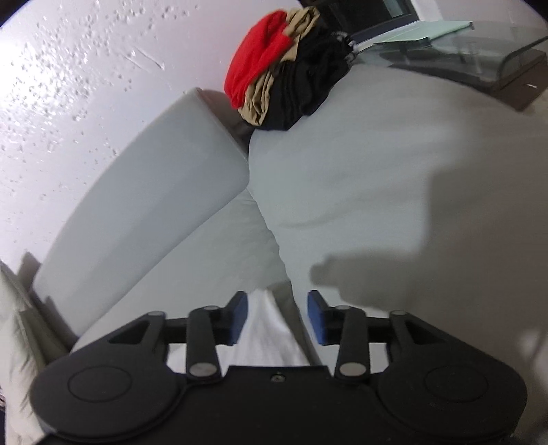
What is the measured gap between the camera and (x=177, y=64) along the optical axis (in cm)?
50.4

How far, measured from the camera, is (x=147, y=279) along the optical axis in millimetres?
528

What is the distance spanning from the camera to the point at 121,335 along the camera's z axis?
0.229ft

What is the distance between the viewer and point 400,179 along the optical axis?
182mm

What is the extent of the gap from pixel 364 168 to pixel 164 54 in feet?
2.005

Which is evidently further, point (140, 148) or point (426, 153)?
point (140, 148)

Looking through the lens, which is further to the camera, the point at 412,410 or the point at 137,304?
the point at 137,304

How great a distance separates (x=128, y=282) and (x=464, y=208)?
0.714m

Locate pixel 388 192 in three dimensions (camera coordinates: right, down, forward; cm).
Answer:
(8.7, -3.6, 18.6)

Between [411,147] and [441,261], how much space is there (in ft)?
0.352

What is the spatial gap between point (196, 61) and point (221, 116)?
0.201 meters

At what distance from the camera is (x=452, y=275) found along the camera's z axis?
0.122 metres

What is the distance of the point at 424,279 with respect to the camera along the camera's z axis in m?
0.137

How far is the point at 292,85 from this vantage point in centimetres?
35.5

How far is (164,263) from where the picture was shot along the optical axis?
52.0cm

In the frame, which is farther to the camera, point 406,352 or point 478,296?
point 478,296

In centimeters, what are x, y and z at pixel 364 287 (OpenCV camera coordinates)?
(6.2, 3.6, 17.6)

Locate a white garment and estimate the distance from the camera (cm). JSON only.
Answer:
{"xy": [271, 335], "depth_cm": 24.5}
